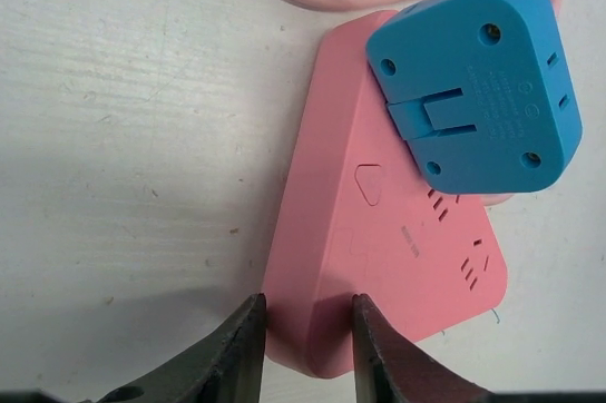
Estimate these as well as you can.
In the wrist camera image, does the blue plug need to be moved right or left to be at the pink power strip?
Left.
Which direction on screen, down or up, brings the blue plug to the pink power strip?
Down.
